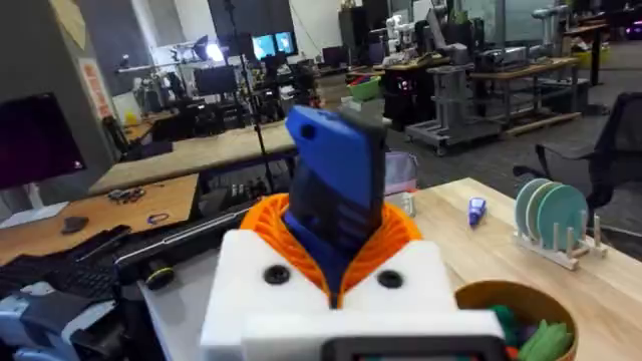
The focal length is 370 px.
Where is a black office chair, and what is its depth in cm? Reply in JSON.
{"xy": [602, 149], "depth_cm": 149.9}
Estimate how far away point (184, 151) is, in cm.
255.2
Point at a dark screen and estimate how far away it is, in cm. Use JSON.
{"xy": [40, 140], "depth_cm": 163.1}
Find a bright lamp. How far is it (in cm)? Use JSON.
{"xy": [214, 51], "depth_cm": 562.1}
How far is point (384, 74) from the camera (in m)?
4.725
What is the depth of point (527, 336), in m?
0.436
